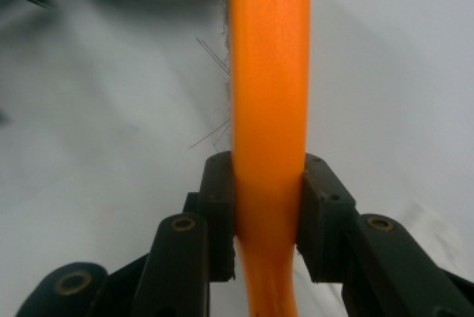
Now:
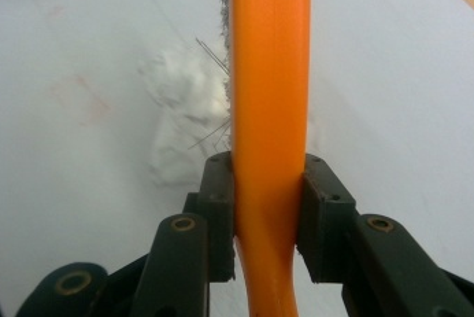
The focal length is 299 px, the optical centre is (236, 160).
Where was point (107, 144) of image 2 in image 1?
out of view
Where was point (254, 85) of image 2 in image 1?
moved
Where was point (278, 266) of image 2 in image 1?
moved
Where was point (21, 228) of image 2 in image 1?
out of view
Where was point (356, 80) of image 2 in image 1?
out of view
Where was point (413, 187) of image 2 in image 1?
out of view
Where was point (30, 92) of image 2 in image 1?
out of view
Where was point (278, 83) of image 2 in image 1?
moved
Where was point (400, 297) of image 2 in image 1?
on the gripper
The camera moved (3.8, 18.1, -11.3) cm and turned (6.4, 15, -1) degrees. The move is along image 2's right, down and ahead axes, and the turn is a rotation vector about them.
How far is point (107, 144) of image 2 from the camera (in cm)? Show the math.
Match in image 1: out of view, so can't triangulate
Estimated depth ≈ 22.0 cm
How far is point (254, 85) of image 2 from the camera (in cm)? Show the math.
Match in image 1: it moved, so can't triangulate
Estimated depth ≈ 8.3 cm
